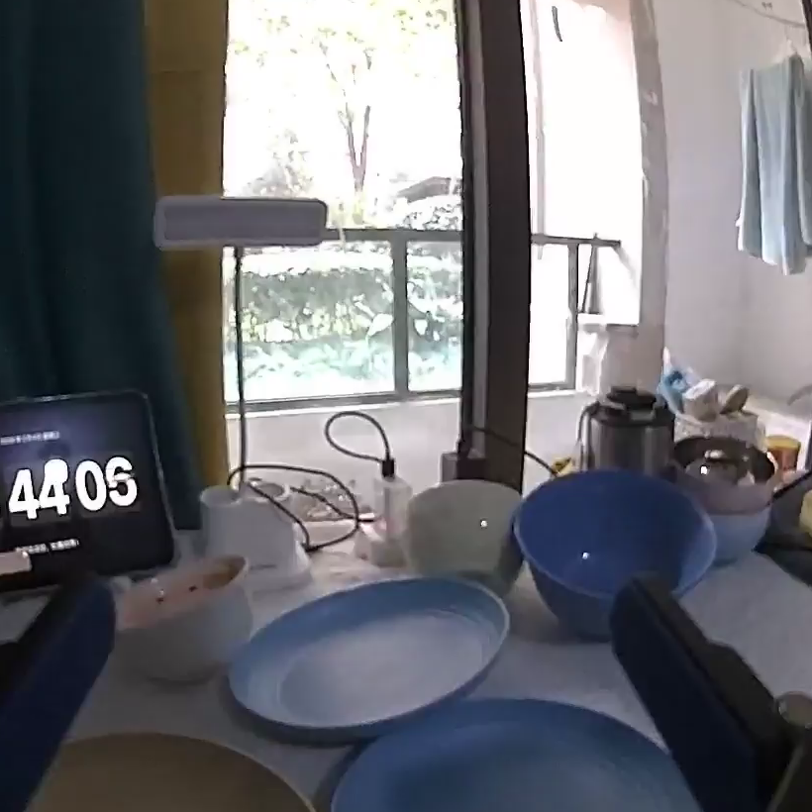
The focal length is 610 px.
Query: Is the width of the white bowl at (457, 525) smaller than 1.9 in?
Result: no
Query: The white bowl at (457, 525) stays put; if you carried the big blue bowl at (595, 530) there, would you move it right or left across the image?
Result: left
